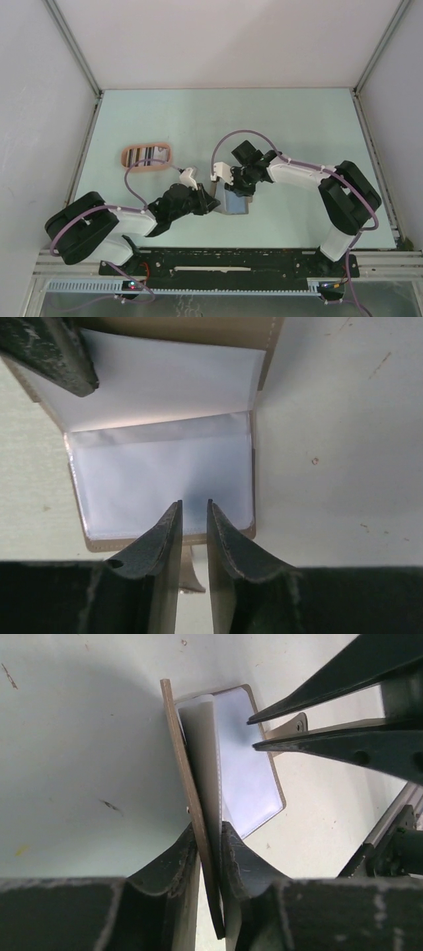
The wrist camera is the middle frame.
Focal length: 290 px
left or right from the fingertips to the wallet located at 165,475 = Left.
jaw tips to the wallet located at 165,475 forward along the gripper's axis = 1.6cm.
